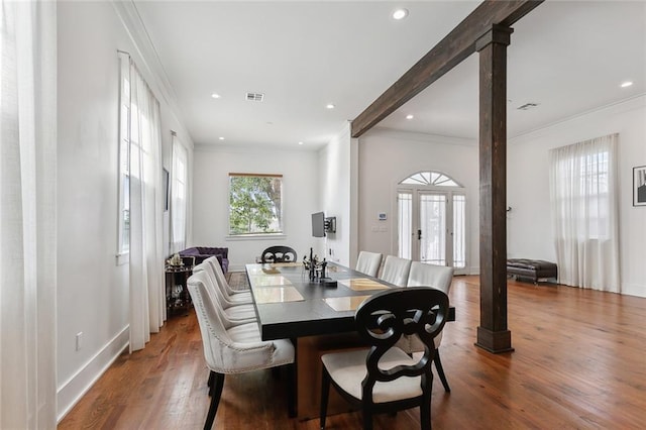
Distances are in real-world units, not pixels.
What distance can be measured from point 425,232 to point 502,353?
14.4ft

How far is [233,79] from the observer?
14.0ft

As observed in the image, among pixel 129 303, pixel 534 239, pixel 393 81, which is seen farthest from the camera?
pixel 534 239

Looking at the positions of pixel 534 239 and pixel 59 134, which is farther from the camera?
pixel 534 239

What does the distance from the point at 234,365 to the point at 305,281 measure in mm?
1040

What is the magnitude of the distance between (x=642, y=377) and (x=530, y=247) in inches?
197

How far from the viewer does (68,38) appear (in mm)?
2000

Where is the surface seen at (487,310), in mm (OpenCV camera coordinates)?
(1553, 903, 2895)

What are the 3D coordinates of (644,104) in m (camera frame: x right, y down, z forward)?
(5.22, -1.79, 4.96)

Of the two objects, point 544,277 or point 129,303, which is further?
point 544,277

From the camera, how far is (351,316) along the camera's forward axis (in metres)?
1.67

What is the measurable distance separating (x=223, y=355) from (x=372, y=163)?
5482 mm

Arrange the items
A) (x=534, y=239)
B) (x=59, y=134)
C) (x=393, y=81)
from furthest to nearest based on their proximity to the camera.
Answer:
(x=534, y=239) → (x=393, y=81) → (x=59, y=134)

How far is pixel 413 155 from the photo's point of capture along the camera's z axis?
6965 mm

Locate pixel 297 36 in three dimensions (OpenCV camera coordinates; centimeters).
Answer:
(-28, -193, 331)

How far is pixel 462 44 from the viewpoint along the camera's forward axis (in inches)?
122

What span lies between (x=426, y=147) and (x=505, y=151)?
434 centimetres

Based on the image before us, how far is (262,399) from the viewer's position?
6.93 feet

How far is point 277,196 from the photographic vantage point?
27.4ft

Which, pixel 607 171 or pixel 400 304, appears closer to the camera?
pixel 400 304

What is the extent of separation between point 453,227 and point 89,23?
23.5ft

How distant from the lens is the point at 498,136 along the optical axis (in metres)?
2.86

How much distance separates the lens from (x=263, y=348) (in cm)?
179
